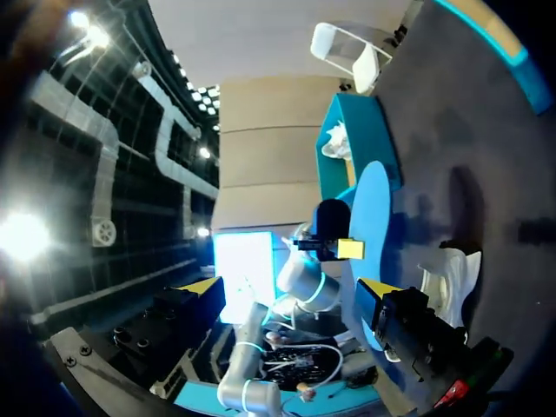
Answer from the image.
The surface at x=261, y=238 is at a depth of 1.92 m.
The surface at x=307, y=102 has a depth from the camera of 2.26 m.
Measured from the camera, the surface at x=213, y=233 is 1.91 m away.
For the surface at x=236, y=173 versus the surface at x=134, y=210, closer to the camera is the surface at x=236, y=173.
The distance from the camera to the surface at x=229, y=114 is 2.22 m.
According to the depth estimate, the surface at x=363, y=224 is 0.22 m from the camera.
